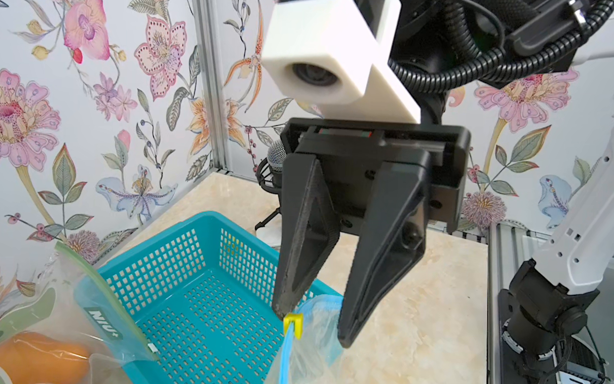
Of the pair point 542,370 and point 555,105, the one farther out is point 555,105.
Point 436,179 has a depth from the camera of 6.7 inches.
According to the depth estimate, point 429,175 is 6.5 inches from the camera.
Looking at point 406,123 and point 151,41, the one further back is point 151,41.
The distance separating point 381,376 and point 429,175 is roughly 16.6 inches.
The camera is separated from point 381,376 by 19.3 inches.
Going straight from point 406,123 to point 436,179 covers 1.2 inches.
